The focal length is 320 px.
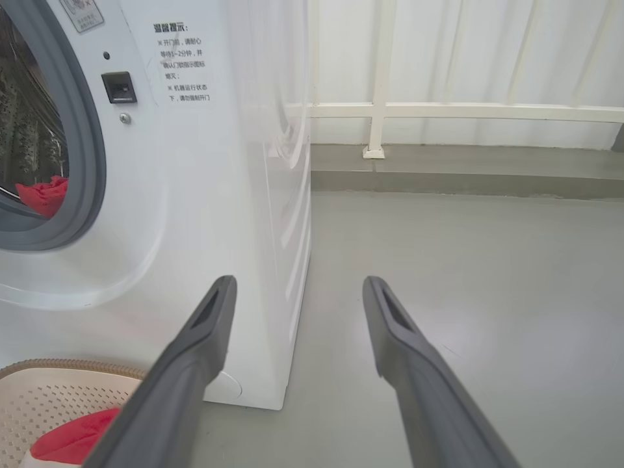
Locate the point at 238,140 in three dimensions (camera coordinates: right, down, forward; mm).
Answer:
(-55, -69, 238)

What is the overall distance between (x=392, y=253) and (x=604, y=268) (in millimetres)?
502

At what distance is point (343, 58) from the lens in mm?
1081

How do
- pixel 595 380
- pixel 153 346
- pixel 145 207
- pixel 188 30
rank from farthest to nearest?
pixel 595 380, pixel 153 346, pixel 145 207, pixel 188 30

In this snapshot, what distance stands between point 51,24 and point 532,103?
1295 mm

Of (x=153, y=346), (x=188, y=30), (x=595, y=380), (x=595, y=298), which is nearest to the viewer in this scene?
(x=188, y=30)

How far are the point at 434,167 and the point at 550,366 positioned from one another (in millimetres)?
699

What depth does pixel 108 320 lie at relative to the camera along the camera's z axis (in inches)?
14.62

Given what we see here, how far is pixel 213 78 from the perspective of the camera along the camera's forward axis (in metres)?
0.215

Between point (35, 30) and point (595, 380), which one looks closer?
point (35, 30)

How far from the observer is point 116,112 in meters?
0.250

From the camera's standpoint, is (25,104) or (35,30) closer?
(35,30)

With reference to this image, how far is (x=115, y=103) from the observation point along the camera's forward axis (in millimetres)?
246

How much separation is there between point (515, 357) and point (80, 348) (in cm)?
72.4

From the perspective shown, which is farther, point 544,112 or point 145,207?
point 544,112

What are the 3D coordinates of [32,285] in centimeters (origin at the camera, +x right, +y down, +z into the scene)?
(-36.3, 6.6, 37.6)

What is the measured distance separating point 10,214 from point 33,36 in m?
0.265

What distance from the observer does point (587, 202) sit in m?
1.043

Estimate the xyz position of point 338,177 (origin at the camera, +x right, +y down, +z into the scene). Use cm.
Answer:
(8.8, -18.9, 110.8)

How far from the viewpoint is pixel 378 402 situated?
503 millimetres

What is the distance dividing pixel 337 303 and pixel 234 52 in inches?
22.17

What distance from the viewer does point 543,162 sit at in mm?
1107

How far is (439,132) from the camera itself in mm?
1219
